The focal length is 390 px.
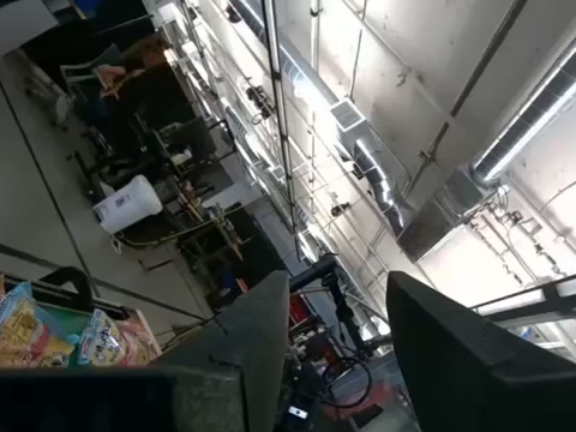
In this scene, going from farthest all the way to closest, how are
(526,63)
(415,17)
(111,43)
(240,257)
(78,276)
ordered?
(240,257)
(111,43)
(415,17)
(526,63)
(78,276)

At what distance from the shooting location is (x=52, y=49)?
4343mm

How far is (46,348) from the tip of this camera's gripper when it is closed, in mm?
437

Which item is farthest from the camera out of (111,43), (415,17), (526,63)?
(111,43)

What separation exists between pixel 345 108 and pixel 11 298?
3470 mm

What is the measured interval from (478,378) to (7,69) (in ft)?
17.168

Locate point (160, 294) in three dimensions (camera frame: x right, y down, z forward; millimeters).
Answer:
(-1474, 910, 4535)

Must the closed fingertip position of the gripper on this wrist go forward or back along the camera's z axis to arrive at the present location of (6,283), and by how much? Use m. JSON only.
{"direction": "forward", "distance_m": 0.390}

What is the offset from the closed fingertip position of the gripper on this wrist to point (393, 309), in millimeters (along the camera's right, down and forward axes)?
(12, 3, -12)

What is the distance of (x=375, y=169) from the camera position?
3561 mm

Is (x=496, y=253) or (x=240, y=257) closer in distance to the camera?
(x=496, y=253)

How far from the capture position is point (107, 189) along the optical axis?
4.433 metres

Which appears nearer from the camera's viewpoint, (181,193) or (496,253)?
(496,253)

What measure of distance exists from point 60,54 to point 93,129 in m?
0.867

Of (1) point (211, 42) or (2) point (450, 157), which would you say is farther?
(1) point (211, 42)

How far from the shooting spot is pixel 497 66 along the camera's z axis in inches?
88.57

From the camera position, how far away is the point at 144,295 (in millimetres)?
4044

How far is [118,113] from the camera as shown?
462.9cm

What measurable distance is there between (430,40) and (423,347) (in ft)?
9.745

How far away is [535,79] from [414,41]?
3.267ft

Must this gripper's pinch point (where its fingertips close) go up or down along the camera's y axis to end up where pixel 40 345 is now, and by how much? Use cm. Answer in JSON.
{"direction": "down", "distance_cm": 11.7}

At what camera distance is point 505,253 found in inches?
115.02

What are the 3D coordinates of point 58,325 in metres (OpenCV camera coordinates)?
(-0.275, 0.132, 0.471)

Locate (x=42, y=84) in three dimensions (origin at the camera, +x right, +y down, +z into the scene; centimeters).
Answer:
(-268.2, -143.7, 433.4)

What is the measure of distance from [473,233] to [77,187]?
12.501ft

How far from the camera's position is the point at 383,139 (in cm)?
381.9

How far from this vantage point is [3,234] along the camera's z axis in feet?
8.021
